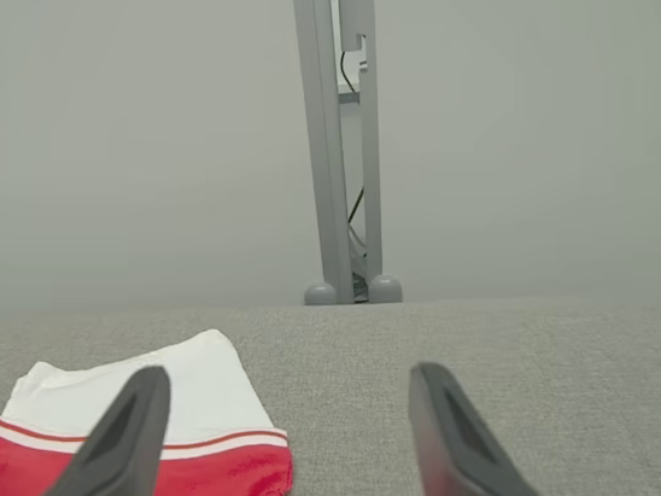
does the spot at (71, 124) exceed 93 centimetres in distance from the camera nope
Not the pixel distance, the real one: how far is the grey upright post @ (338, 77) from the spot at (618, 461)? roughly 48 centimetres
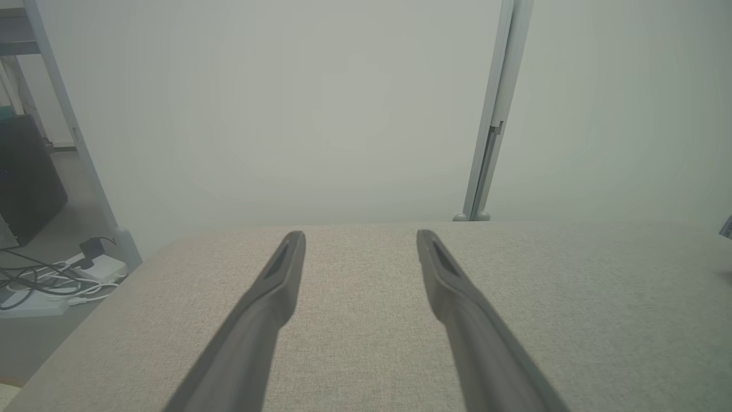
does the spot at (164, 209) exceed 200 centimetres in distance from the camera nope
Not the pixel distance, the real one: how far is the spot at (395, 207) from the spot at (134, 386)? roughly 65 centimetres
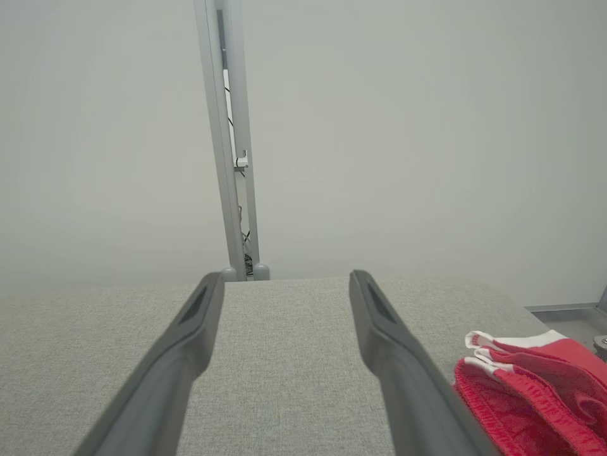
does the garment @ (542, 392) exceed 10 centimetres in distance from the camera yep
Not the pixel distance, the real one: how far is the garment @ (542, 392) from the spot at (244, 280)? roughly 63 centimetres
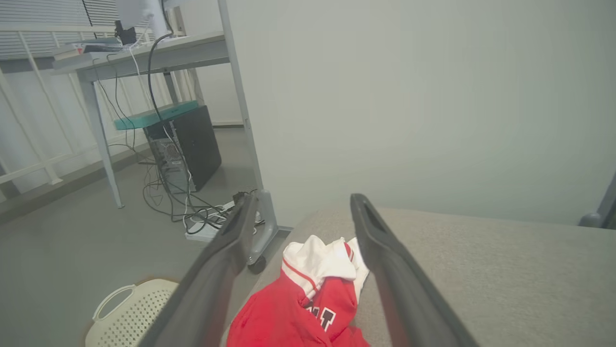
does the garment @ (308, 294) exceed 40 centimetres in distance from the camera nope
Not the pixel distance, the real one: how far is the spot at (369, 306) from the garment @ (308, 294)? roughly 9 centimetres
